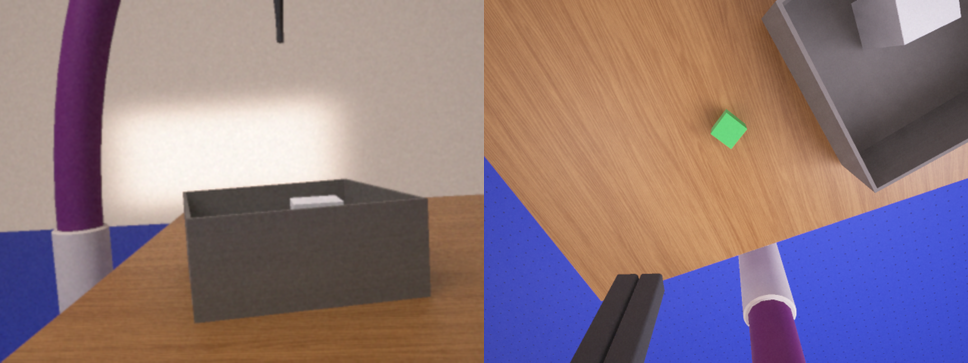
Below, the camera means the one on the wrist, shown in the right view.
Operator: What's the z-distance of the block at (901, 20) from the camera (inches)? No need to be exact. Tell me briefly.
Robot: The depth of the block at (901, 20) is 9 inches.
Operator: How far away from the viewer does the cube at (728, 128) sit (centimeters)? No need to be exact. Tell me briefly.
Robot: The range from the camera to the cube at (728, 128) is 32 centimeters.
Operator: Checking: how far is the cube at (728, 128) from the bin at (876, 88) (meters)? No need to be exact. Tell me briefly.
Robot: The bin at (876, 88) lies at a distance from the cube at (728, 128) of about 0.19 meters.
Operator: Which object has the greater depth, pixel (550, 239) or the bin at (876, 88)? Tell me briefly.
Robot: Between pixel (550, 239) and the bin at (876, 88), the object deeper in the scene is pixel (550, 239).
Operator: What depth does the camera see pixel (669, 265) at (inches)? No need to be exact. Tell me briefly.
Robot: Pixel (669, 265) is at a depth of 17 inches.
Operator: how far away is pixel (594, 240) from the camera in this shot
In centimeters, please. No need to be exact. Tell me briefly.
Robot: Measured from the camera, pixel (594, 240) is 41 centimeters away.
